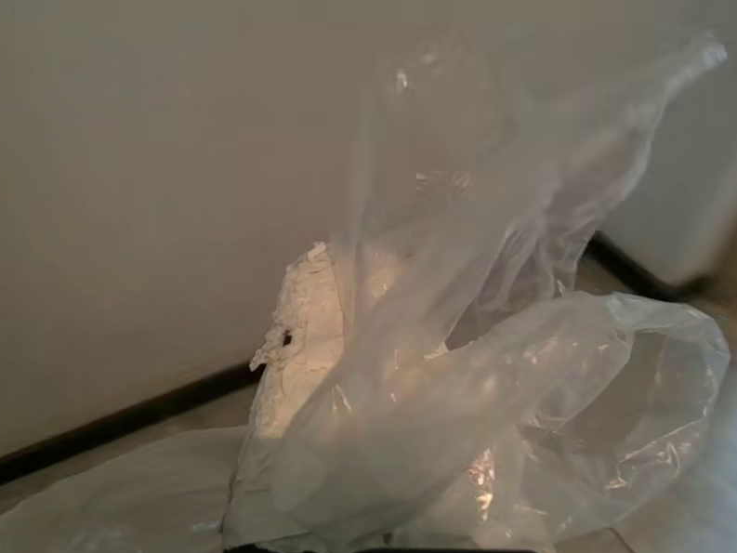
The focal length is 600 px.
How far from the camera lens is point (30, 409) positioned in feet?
2.274

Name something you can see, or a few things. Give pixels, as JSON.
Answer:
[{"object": "trash bag", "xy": [483, 400]}]

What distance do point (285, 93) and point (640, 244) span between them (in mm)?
741

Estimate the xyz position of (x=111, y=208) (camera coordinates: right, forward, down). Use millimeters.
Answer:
(-260, 586, -69)

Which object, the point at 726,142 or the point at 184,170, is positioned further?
the point at 726,142

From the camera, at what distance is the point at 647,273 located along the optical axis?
1106mm

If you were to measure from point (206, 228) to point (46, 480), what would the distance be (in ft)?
1.329

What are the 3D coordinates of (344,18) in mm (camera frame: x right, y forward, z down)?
(-27, 621, -261)

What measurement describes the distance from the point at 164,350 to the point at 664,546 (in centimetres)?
67.0

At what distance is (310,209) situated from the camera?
0.734 m

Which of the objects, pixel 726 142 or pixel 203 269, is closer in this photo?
pixel 203 269

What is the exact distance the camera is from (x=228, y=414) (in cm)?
84.8

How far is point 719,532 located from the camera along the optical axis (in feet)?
2.577

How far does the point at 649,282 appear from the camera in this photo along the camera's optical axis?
3.599 feet

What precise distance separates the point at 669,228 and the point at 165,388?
84.0 centimetres

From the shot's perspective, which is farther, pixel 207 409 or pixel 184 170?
pixel 207 409

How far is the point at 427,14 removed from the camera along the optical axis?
0.675m

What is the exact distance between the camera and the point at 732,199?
97.2 cm
